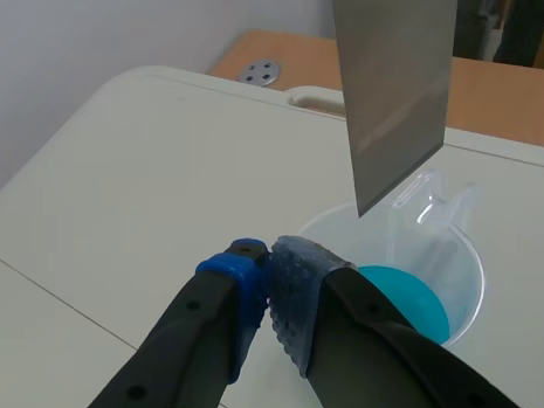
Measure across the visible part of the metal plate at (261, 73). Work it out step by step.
Physical size ≈ 6.9 cm
Opposite edges: (241, 73), (279, 73)
Size in the image = 279 - 241 = 38 px
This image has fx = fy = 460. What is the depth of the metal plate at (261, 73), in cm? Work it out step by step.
Depth = focal length · physical size / size in the image = 460 · 6.9 / 38 = 83.5 cm
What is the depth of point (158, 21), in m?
0.720
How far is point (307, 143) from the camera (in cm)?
39.0
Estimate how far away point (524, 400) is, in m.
0.245
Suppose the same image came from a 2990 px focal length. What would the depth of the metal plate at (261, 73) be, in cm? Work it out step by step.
Depth = focal length · physical size / size in the image = 2990 · 6.9 / 38 = 542.9 cm
